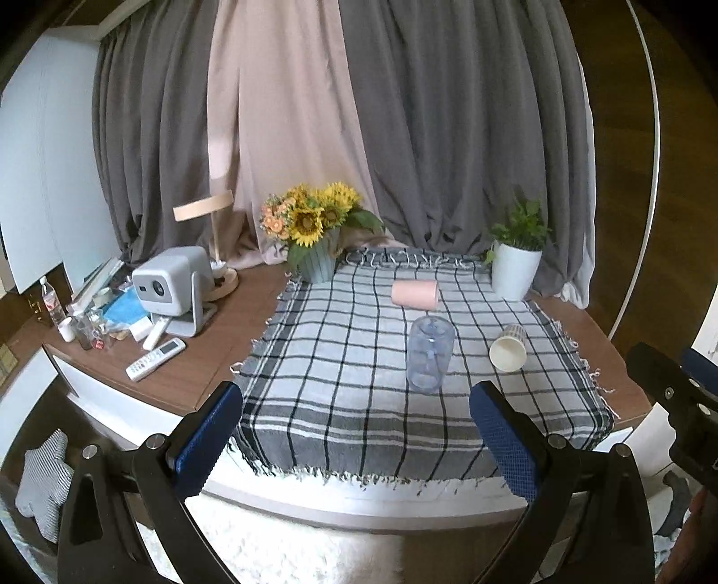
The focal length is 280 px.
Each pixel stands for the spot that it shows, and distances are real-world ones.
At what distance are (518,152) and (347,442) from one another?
0.80m

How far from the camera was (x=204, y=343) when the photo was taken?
561 millimetres

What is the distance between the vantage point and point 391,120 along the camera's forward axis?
0.62 metres

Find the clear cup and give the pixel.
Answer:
(430,354)

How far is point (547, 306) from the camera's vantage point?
0.66 metres

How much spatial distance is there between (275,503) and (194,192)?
39.85 inches

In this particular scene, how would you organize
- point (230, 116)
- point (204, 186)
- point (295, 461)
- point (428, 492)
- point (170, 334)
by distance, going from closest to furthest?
point (295, 461) < point (428, 492) < point (170, 334) < point (230, 116) < point (204, 186)

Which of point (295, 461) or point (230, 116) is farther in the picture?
point (230, 116)

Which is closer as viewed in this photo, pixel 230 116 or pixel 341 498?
pixel 341 498

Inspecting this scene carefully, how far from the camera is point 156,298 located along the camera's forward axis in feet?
1.66

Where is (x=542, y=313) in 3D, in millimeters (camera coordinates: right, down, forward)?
(488, 22, 602)

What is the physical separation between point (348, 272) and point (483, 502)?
2.383 feet

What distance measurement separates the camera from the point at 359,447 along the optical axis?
36.9 centimetres

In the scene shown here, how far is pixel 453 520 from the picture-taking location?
504mm

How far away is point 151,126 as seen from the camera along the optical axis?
60.5 centimetres

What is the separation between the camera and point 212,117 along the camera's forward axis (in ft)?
2.04

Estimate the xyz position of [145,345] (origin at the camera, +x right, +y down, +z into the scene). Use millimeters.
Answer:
(-512, 98, 525)

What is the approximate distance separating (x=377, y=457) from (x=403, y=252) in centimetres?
62.7
